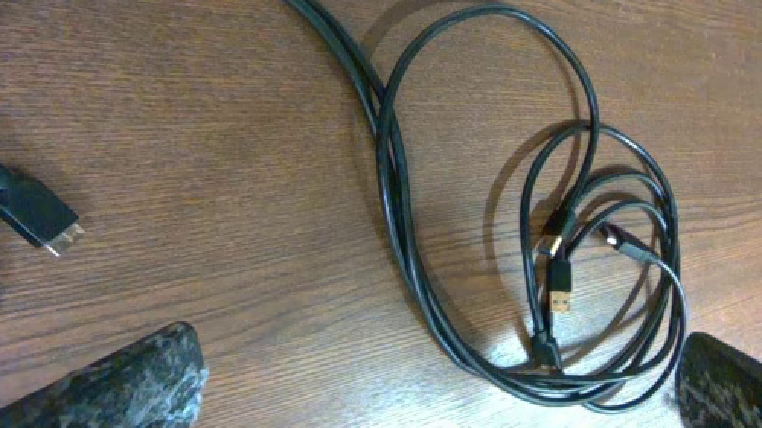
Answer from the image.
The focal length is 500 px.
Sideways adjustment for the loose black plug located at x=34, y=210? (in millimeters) left: 144
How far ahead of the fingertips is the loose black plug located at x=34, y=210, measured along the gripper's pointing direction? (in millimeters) 77
